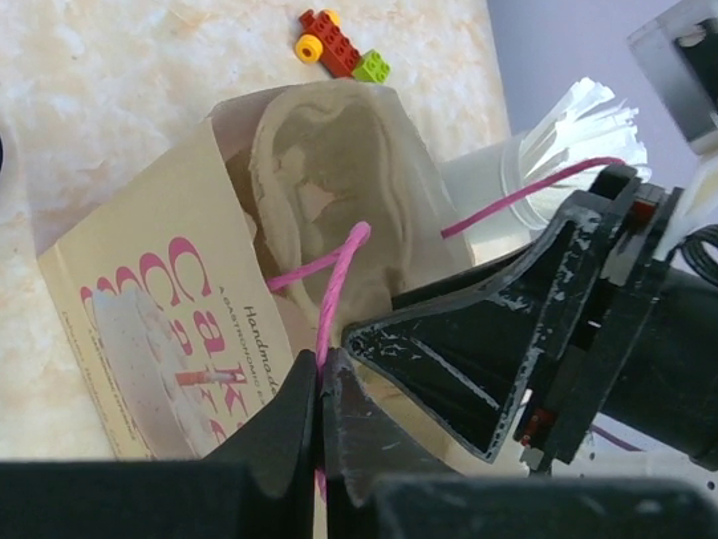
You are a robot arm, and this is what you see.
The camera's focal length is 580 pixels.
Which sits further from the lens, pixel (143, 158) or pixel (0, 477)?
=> pixel (143, 158)
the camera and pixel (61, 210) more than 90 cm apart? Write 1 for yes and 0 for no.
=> 0
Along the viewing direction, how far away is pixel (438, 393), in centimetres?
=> roughly 23.1 cm
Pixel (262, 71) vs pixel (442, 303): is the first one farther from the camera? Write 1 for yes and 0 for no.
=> 1
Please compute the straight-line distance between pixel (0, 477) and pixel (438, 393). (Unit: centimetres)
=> roughly 21.0 cm
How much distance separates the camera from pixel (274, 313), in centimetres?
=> roughly 20.7 cm
